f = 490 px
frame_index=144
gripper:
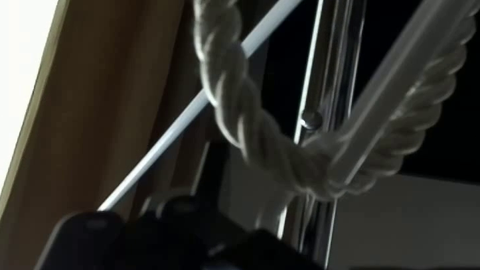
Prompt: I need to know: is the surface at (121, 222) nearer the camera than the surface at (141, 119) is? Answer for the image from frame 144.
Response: Yes.

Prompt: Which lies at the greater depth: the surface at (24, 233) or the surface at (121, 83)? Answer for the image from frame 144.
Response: surface at (121, 83)

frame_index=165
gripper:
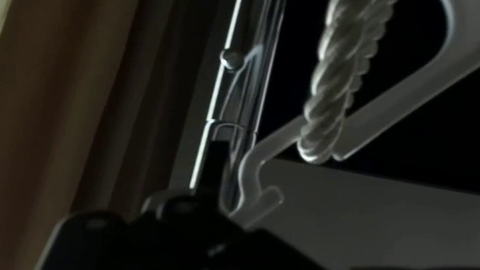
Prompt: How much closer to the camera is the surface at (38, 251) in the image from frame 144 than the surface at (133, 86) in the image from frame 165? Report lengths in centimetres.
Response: 14.9

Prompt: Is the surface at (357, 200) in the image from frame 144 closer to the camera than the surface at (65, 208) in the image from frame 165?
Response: No.

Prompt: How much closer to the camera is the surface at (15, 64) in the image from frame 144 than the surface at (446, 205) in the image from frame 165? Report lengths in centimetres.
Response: 59.7

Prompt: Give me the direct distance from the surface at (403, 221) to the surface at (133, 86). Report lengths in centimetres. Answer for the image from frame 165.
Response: 92.7

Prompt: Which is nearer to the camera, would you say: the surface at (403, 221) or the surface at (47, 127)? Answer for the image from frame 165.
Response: surface at (47, 127)

